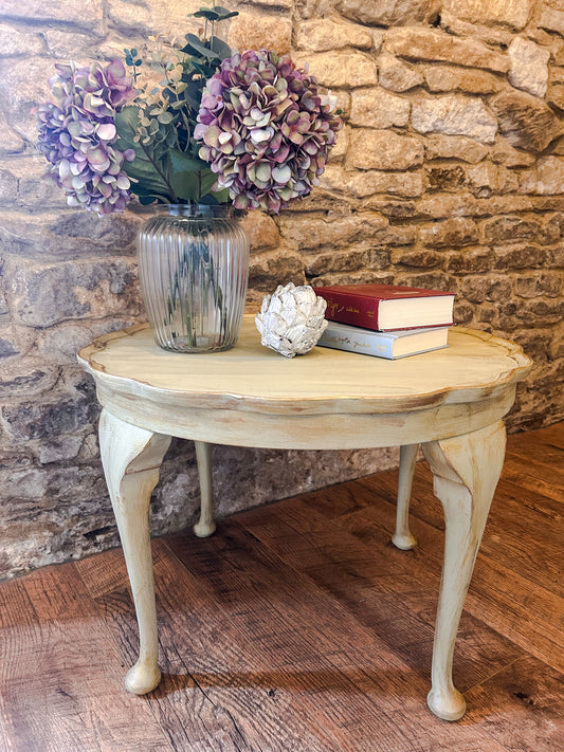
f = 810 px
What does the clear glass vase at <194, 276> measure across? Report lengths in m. 0.145 metres.
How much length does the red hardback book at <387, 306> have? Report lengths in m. 0.192 metres.
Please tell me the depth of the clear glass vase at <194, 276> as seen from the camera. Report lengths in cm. 107.7 centimetres.
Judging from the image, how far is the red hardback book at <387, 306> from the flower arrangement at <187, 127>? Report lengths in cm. 34.9 centimetres.
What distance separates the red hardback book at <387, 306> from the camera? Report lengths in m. 1.098 metres.
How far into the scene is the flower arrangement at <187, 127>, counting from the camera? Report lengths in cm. 101.8 centimetres.
